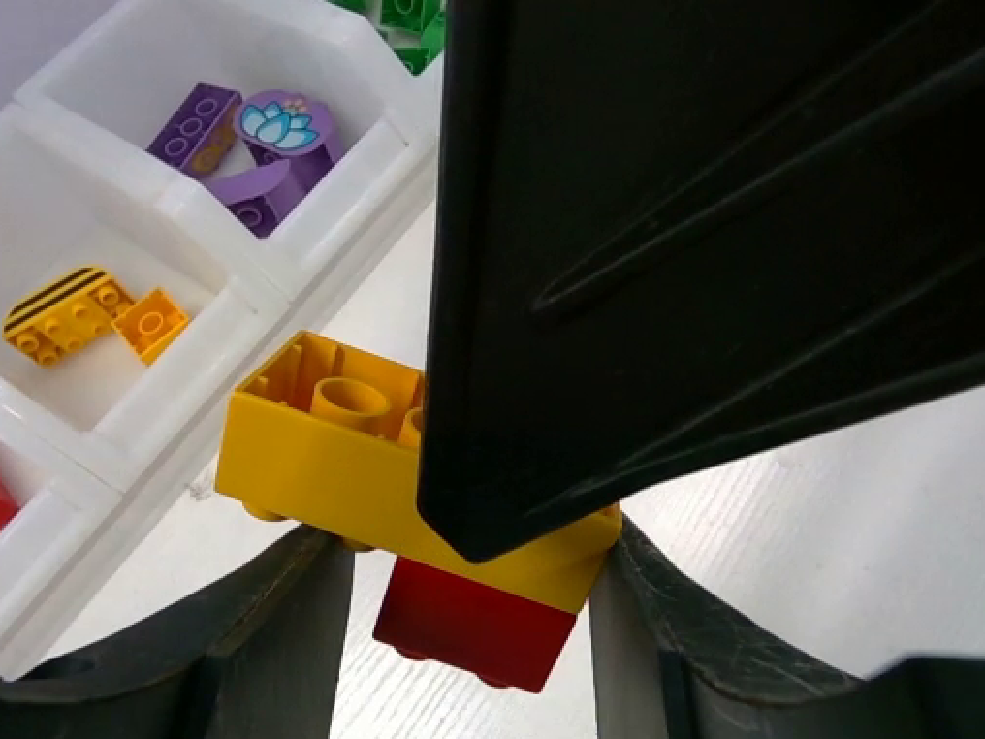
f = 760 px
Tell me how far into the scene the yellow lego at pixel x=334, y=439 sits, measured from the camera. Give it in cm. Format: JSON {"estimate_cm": 11.4}
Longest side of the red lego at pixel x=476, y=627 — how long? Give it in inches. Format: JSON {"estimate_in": 1.2}
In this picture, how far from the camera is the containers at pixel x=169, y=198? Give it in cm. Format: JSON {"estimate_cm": 34.3}
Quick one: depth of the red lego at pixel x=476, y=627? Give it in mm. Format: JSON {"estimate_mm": 129}
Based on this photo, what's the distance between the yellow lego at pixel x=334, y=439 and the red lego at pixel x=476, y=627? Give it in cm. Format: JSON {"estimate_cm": 4.1}
